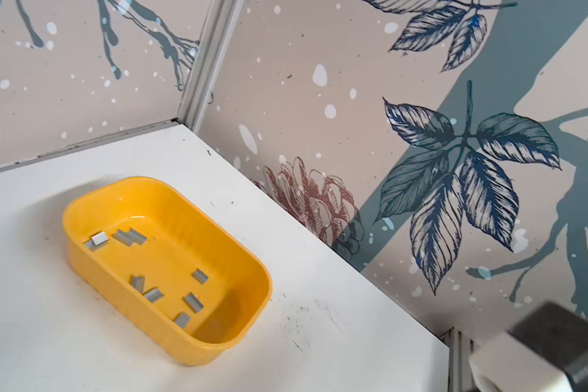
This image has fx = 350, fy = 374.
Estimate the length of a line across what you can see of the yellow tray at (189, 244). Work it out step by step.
Actual span ≈ 16.6 cm
Opposite edges: (121, 311), (205, 214)
Span in the image = √((205 - 121)² + (311 - 214)²) = 128 px
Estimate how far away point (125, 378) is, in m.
0.364
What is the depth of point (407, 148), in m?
0.614
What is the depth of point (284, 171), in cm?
75.3
